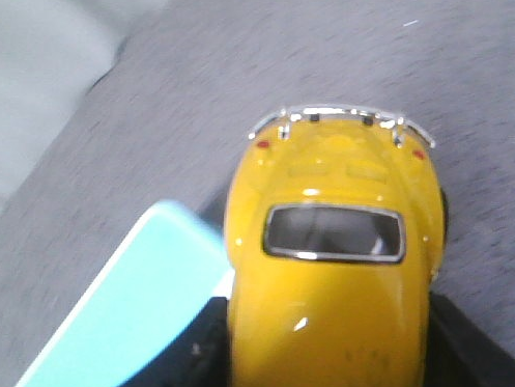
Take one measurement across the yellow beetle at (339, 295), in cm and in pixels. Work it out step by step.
Real span ≈ 3.5 cm
Edges: (233, 292), (427, 299)
Span in the image = √((427 - 233)² + (299 - 292)²) = 194 px
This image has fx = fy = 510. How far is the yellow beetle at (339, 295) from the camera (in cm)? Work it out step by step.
Distance from the camera = focal length · real span / span in the image = 510 · 3.5 / 194 = 9.2 cm
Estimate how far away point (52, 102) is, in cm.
41.3
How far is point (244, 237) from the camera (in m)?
0.099
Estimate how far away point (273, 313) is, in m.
0.084
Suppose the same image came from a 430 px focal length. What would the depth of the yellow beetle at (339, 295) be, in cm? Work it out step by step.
Distance from the camera = focal length · real span / span in the image = 430 · 3.5 / 194 = 7.8 cm
